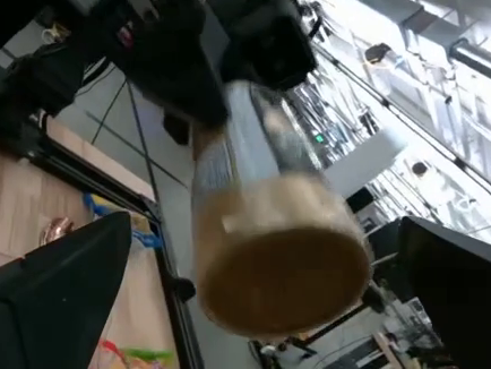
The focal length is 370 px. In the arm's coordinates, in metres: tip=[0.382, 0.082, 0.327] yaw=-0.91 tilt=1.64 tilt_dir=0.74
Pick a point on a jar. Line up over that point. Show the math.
Jar: pixel (274, 245)
Going straight down, the gripper lands: below the image
Offset right in the image ≈ 0.008 m
Offset up in the image ≈ 0.007 m
Image right, in the arm's axes = (cos(yaw), sin(yaw)) = (cos(-0.91), sin(-0.91)) = (0.614, -0.790)
Image up, in the arm's axes = (-sin(yaw), cos(yaw)) = (0.790, 0.614)
Move = offset right × image right + offset up × image up = 0.008 × (0.614, -0.790) + 0.007 × (0.790, 0.614) = (0.010, -0.002) m
New position = tip + move = (0.382, 0.082) + (0.010, -0.002) = (0.392, 0.080) m
Length of the move = √(0.010² + (-0.002)²) = 0.010 m
Lined up to begin with (within 0.02 m)? 0.010 < 0.02, so yes
